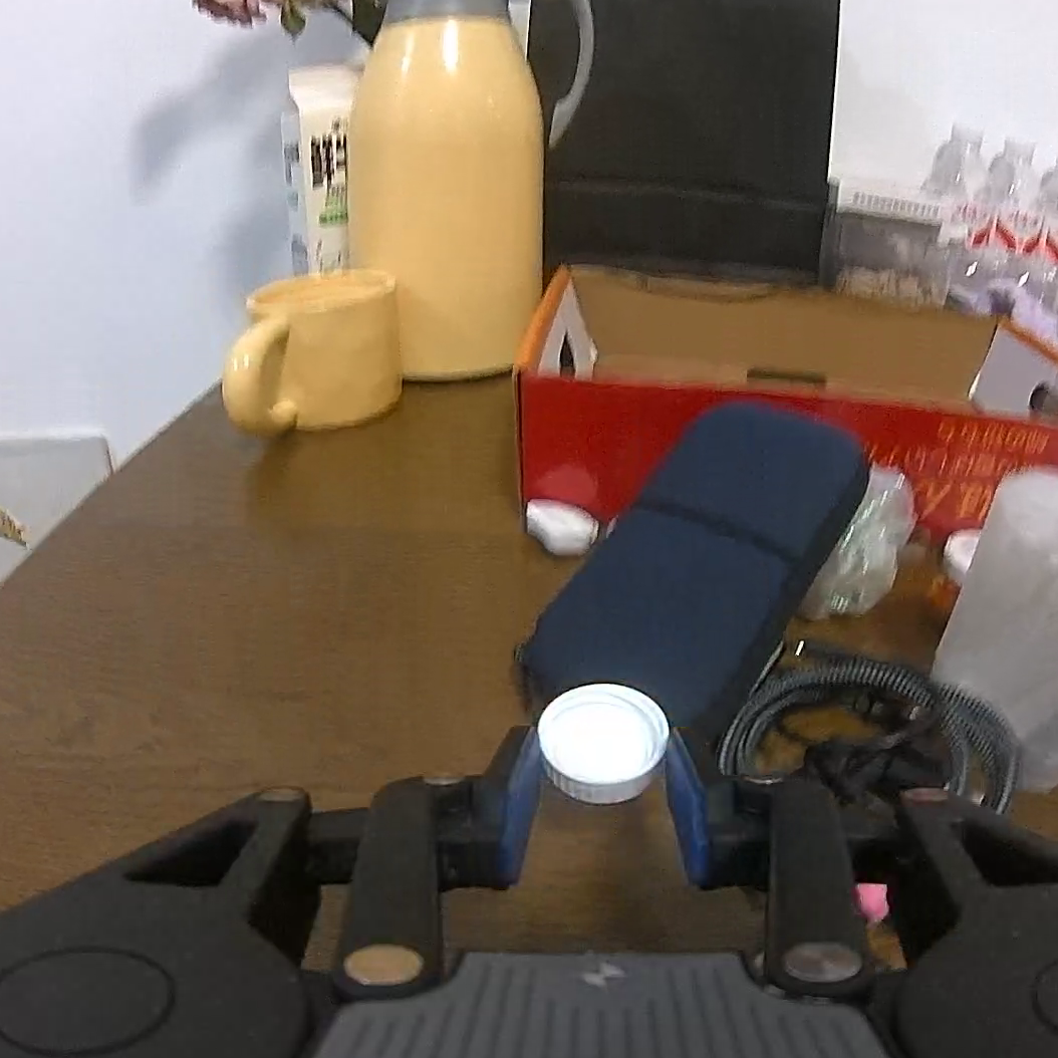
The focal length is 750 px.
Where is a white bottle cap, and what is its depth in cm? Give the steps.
Position in the image: (603, 741)
Edge pixels: (594, 684), (616, 803)
Span in pixels = √((616 − 594)² + (803 − 684)²) = 121 px
Real span ≈ 2.5 cm
Distance from the camera = focal length × real span ÷ span in pixels = 750 × 2.5 ÷ 121 = 15.5 cm
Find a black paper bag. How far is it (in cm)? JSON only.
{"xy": [692, 113], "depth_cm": 52.8}
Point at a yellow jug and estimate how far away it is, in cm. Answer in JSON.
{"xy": [451, 184], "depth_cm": 42.7}
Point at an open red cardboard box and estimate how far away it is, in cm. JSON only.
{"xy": [913, 438], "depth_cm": 30.2}
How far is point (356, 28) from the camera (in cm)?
46.3
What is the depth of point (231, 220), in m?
0.668
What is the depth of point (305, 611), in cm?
27.4
